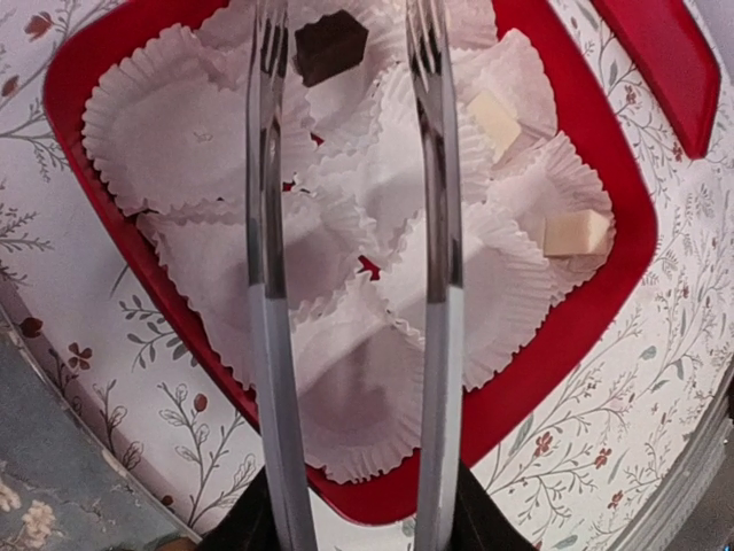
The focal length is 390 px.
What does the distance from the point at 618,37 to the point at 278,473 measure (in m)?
0.34

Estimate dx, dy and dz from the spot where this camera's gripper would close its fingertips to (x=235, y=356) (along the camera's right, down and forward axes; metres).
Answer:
(-0.044, -0.022, 0.032)

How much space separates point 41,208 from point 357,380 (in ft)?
0.49

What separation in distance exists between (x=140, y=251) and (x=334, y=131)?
82 millimetres

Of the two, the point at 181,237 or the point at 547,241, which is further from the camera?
the point at 547,241

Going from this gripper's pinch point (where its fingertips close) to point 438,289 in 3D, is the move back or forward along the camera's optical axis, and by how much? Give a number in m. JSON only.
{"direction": "back", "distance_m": 0.028}

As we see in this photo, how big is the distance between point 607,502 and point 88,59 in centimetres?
39.6

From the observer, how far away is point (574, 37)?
204 millimetres

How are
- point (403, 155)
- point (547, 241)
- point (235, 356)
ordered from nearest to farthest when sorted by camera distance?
point (235, 356) < point (403, 155) < point (547, 241)

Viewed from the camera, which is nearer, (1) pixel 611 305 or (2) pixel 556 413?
(1) pixel 611 305

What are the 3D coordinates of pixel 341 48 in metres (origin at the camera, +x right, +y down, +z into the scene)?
(-0.008, -0.084, 0.133)

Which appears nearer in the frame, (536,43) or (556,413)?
(536,43)

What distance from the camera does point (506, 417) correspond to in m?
0.13

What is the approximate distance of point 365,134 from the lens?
0.14m

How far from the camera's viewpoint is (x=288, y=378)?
2.45 inches

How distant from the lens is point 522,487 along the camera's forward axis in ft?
0.65

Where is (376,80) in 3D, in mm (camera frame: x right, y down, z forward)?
(5, -73, 139)

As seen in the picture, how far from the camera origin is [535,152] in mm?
163

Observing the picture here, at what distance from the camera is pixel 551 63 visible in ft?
0.47

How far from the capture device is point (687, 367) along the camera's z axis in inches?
10.05

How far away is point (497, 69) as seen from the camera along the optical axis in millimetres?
156

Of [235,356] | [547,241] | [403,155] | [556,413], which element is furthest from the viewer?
[556,413]

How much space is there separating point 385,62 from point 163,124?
0.298 ft

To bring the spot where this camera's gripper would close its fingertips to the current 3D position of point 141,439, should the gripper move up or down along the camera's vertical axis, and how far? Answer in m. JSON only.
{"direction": "down", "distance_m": 0.020}

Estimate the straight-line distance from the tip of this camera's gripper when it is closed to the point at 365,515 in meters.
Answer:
0.03

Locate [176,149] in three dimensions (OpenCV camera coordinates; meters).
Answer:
(-0.072, -0.046, 0.134)

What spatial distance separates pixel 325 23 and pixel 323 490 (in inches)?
6.55
